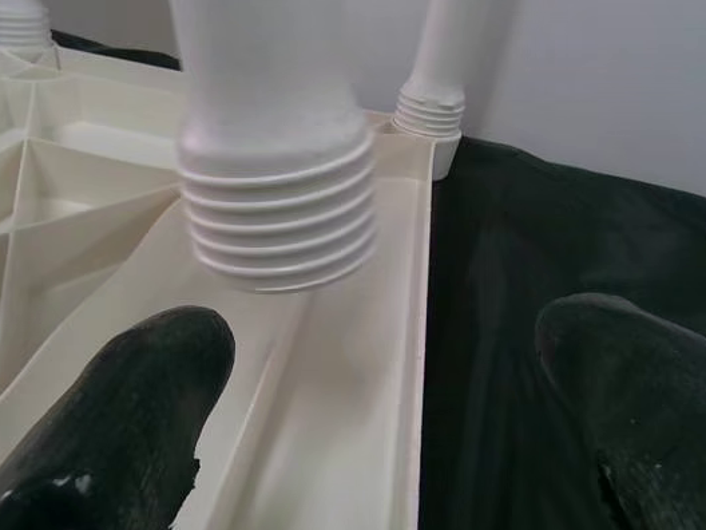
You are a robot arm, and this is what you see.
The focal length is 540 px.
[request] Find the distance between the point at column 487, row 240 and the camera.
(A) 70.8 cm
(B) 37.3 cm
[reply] (B)
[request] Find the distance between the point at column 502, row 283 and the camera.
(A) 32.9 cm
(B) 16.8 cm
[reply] (A)
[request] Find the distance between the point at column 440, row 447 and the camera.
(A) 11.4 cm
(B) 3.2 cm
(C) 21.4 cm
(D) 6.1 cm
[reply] (C)
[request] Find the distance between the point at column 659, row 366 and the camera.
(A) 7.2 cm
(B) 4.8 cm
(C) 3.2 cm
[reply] (A)
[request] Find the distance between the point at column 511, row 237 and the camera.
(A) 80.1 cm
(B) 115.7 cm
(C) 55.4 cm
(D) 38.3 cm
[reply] (D)
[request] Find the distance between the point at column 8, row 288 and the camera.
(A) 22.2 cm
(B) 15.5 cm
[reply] (A)
